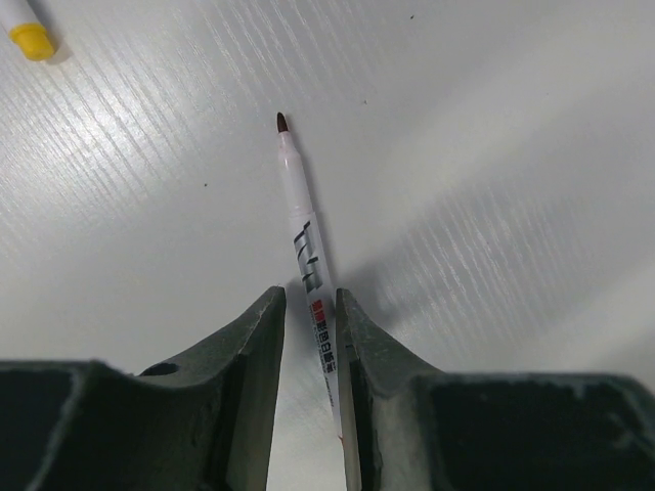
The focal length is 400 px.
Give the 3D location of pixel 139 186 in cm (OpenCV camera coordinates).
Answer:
(-6.8, -2.2, 14.5)

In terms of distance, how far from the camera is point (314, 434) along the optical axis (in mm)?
171

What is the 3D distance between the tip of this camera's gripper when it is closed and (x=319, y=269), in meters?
0.01

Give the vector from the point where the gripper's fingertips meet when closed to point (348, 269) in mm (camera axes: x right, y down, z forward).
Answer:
(7, -11, 5)

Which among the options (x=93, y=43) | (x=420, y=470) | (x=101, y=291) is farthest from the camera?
(x=101, y=291)

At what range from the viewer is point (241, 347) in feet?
0.29

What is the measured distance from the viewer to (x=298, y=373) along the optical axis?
164mm

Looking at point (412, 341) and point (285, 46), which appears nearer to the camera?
point (285, 46)

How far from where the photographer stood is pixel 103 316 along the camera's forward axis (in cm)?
15.6

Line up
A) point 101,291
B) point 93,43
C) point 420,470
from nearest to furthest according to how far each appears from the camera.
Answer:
point 420,470
point 93,43
point 101,291

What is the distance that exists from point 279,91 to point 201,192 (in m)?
0.05

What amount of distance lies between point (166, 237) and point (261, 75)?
68 mm

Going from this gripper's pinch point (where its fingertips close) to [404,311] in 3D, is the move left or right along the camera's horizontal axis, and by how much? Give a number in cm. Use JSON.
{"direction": "right", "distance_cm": 3.0}

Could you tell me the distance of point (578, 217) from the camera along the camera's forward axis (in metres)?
0.15

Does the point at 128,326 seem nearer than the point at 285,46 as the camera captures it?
No

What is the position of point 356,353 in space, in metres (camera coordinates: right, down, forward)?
(0.006, 0.022, 0.085)

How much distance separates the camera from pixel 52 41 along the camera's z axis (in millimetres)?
133

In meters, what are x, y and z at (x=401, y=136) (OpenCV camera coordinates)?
(0.027, -0.040, 0.143)

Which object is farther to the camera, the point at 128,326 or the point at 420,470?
the point at 128,326

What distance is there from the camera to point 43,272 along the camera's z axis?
152mm

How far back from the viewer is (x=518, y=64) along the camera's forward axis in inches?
5.44

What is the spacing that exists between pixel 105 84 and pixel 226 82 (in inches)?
1.64

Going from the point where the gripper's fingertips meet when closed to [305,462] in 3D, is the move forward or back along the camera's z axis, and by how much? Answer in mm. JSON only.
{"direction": "forward", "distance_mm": 25}

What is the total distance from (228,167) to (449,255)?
0.292 ft

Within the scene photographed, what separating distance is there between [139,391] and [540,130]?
152 mm

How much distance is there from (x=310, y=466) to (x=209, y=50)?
17.2 cm

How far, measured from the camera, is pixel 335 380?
0.528 feet
